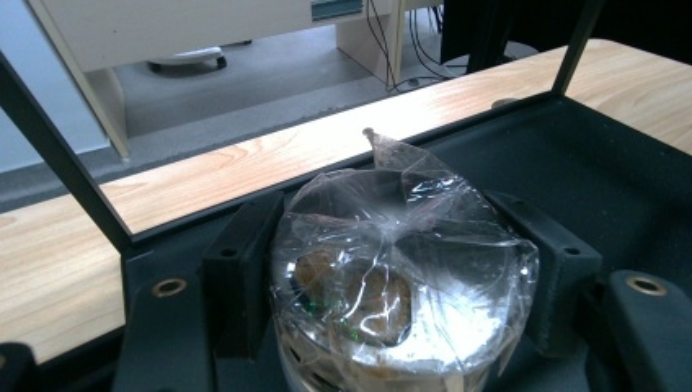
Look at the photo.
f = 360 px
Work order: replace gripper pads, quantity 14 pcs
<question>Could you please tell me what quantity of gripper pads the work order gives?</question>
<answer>14 pcs</answer>
<question>For this image, is the wrapped jar at 400,276 less than 10 centimeters away from the camera?</question>
<answer>yes</answer>
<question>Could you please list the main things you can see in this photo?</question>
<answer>Wrapped container, black gripper, wooden tabletop, cables, desk</answer>
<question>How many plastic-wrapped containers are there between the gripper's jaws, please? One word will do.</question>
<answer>One</answer>
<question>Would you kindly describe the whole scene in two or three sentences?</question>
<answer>A round container covered in shiny, clear plastic sits between the black jaws of a gripper, with something brown visible inside. Around it are a black surface and frame on a light wooden tabletop. In the background there is a grey floor with pale office furniture and some dark cables.</answer>
